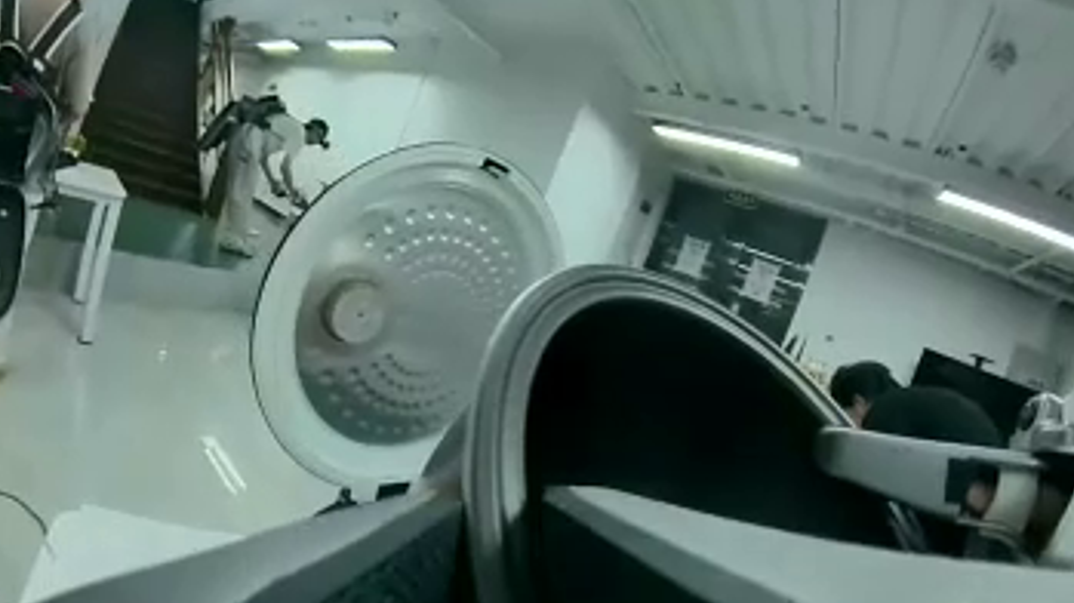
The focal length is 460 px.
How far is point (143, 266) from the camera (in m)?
2.509
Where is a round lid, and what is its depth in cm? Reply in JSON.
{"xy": [380, 306], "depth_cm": 30.4}
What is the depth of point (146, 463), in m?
1.320
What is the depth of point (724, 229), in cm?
484.4
